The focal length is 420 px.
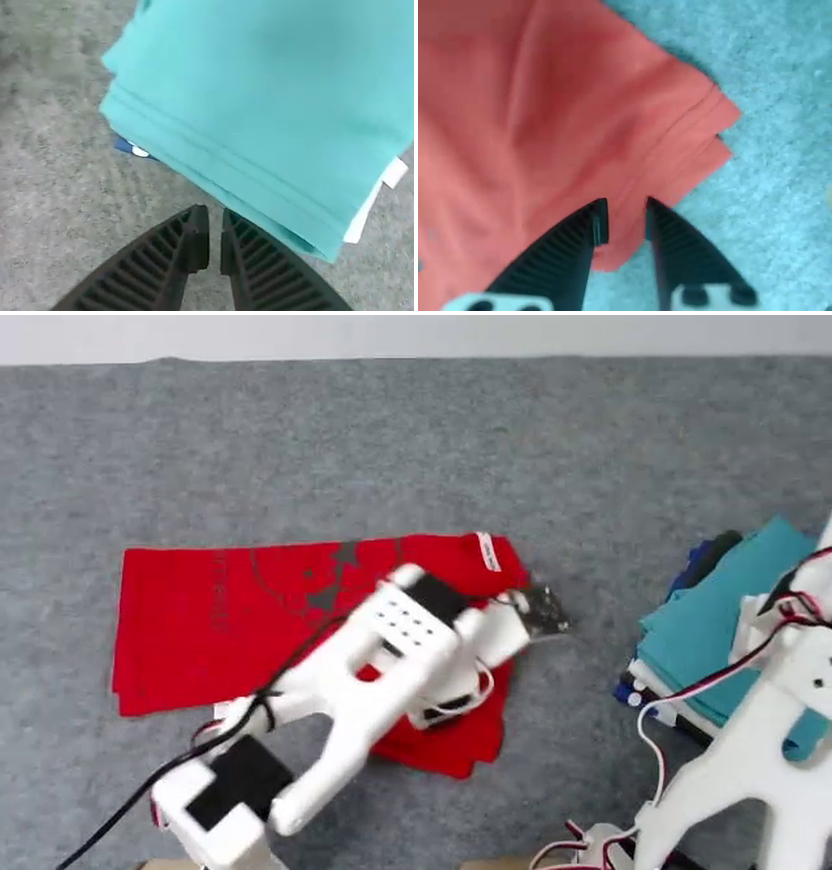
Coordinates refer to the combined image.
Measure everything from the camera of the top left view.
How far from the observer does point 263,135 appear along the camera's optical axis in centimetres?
19.9

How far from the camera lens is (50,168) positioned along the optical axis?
0.274 meters

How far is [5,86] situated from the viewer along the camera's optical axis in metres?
0.267

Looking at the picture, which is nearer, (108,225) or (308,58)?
(308,58)

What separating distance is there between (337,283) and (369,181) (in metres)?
0.118

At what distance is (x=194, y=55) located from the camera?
0.196m

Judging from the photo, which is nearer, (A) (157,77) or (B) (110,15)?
(A) (157,77)

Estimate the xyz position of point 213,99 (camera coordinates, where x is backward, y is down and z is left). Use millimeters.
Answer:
(-200, -26, -3)

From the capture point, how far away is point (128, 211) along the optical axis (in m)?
0.278

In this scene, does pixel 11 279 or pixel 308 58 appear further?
pixel 11 279

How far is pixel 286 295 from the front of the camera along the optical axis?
0.094 meters

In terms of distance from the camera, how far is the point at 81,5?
26.3cm

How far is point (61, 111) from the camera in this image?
27.0 cm

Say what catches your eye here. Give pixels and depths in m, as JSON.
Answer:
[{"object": "teal shirt", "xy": [303, 85], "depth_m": 0.194}]

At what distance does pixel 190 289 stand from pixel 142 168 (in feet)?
0.284

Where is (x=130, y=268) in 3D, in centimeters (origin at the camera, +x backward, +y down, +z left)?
(-10.4, 2.8, 1.8)

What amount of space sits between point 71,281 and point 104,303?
20.4cm

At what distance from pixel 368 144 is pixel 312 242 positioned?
0.054 meters
